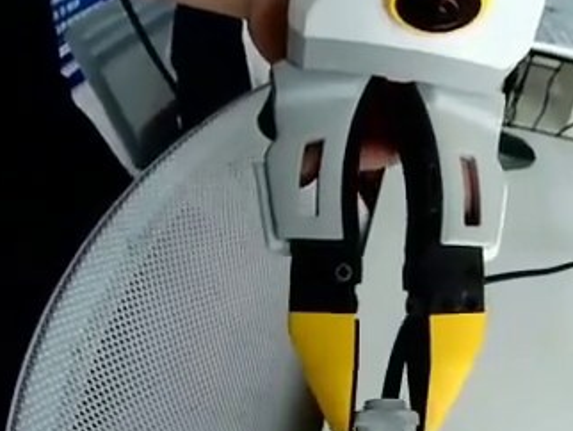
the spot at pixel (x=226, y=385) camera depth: 23.2 cm.
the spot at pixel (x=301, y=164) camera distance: 11.7 cm.
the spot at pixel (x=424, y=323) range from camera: 10.8 cm.
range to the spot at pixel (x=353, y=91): 12.0 cm.
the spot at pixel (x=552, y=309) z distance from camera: 26.1 cm.
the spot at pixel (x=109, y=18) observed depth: 67.4 cm.
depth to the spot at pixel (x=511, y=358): 24.0 cm.
